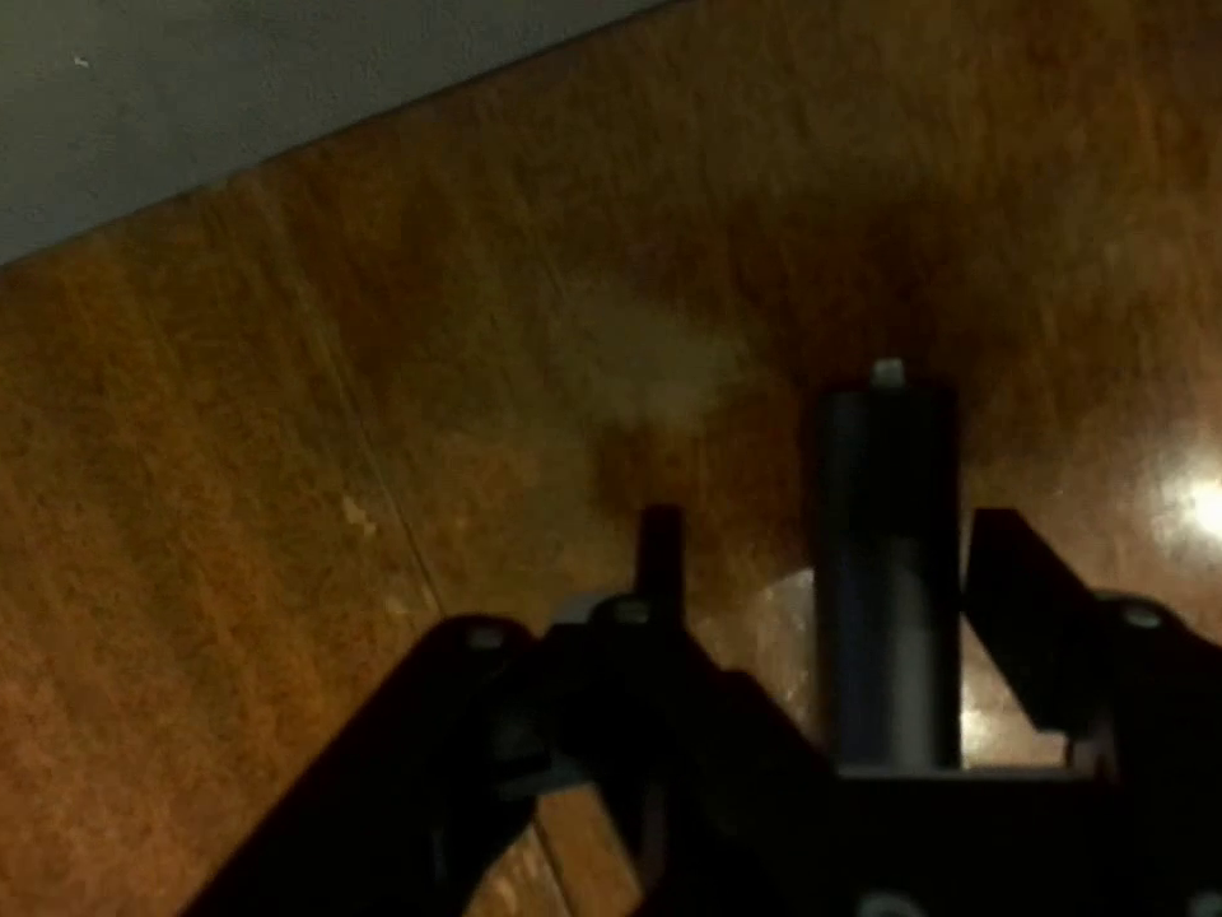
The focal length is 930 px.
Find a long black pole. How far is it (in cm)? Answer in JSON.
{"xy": [887, 573], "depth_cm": 16.2}
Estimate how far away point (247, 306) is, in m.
0.19
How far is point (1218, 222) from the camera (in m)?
0.17
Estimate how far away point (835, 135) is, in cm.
17.2
